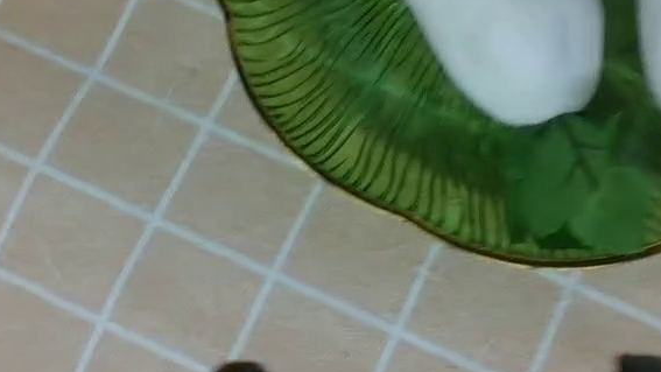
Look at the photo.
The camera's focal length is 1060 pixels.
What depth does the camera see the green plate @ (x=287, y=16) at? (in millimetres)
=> about 373 mm
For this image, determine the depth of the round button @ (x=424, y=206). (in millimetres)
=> I don't see any round button in this image.
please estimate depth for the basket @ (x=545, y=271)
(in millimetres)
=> I can't find the basket in this picture.
